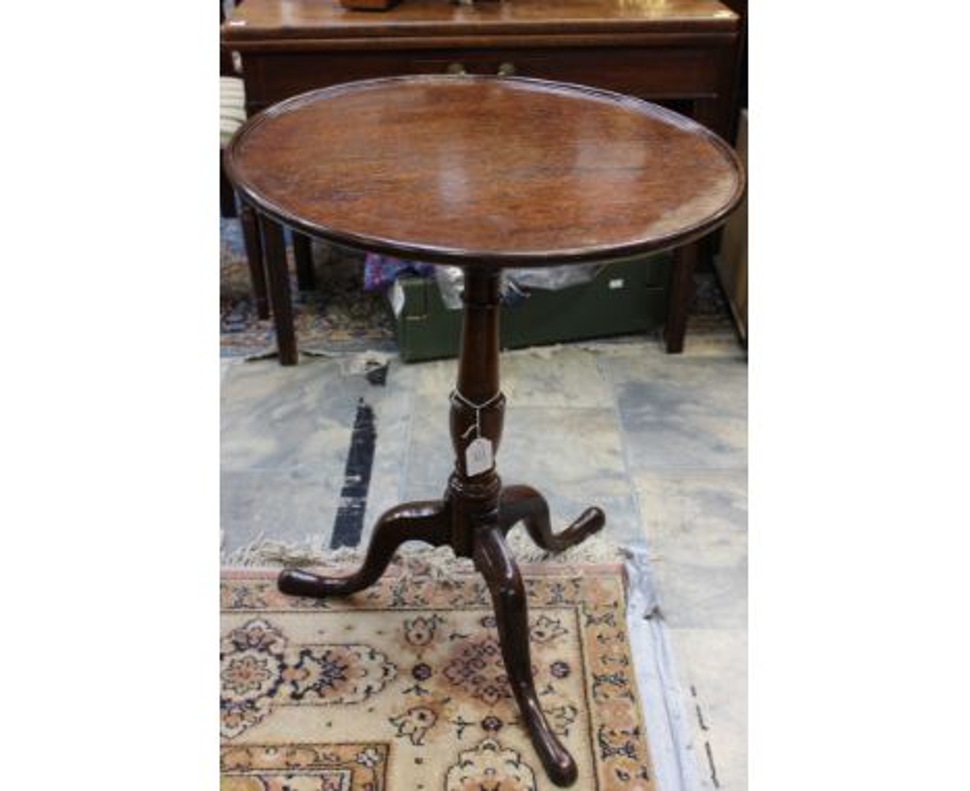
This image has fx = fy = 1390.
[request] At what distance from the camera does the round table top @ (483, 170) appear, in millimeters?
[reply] 1676 mm
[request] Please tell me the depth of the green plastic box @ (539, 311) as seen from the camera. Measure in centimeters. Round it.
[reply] 261 cm
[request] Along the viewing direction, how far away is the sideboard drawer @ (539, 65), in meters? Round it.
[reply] 2.31 m
